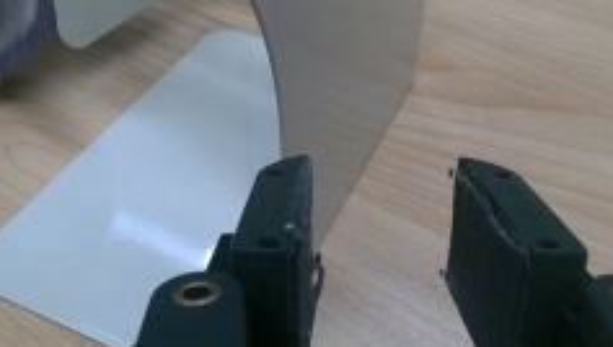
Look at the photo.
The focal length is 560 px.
the surface at column 554, row 47 camera distance:
0.233 meters.
distance camera to the surface at column 94, row 192:
0.176 meters.
camera-to-surface at column 91, row 76 distance:
0.219 meters.
larger camera distance the surface at column 585, row 50 or the surface at column 200, row 211:
The surface at column 585, row 50.
the surface at column 417, row 172 distance from viewpoint:
0.182 meters.
